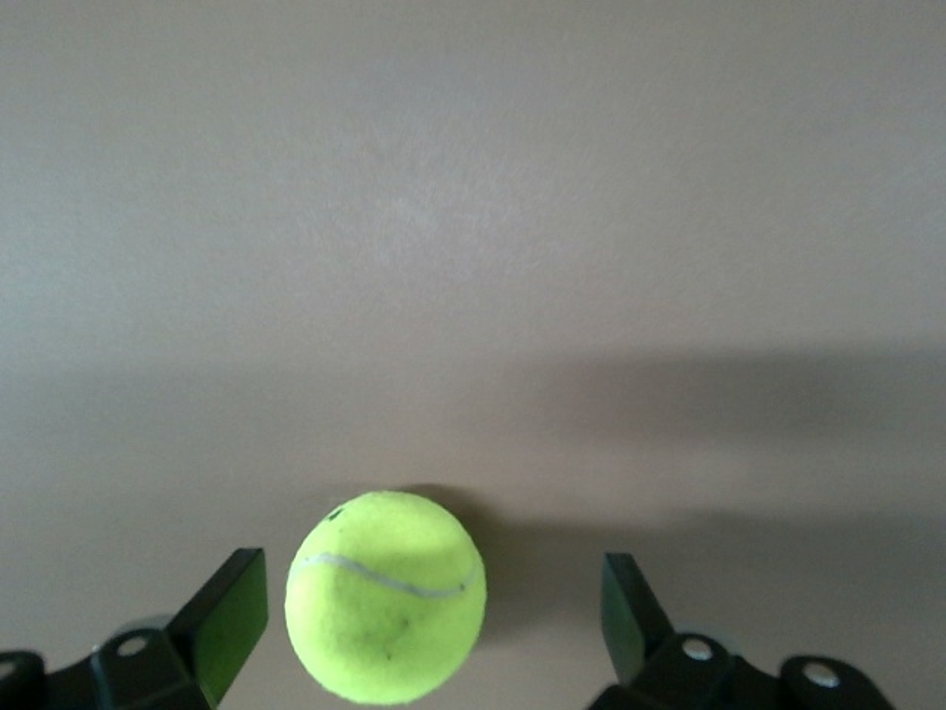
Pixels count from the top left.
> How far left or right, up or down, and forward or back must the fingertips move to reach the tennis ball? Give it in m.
Left by 0.016m / down by 0.007m / forward by 0.002m.
